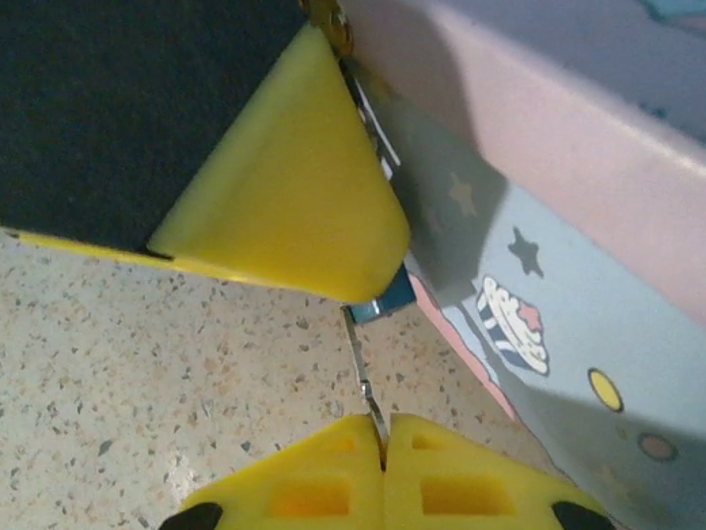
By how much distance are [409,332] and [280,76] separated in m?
0.107

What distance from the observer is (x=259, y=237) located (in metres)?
0.070

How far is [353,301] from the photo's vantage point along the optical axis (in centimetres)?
9.0

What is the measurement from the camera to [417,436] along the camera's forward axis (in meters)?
0.082

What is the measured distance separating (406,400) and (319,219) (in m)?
0.090

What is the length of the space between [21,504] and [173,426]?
0.175 feet

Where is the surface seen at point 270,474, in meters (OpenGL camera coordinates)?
(-0.011, -0.028, -0.072)

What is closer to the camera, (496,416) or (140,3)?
(140,3)

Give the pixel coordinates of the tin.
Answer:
[592,228]

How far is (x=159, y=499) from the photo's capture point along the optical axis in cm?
15.9

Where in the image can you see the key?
(359,358)

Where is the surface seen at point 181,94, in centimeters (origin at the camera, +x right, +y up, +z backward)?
(-2.0, 2.0, -6.2)

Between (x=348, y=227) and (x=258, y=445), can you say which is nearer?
(x=348, y=227)

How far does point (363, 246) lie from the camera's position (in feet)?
0.276

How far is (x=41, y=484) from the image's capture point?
0.172 meters

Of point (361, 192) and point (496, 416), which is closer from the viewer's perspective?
point (361, 192)

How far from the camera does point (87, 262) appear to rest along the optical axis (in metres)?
0.214

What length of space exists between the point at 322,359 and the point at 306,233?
0.314ft

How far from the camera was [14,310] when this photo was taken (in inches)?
8.37
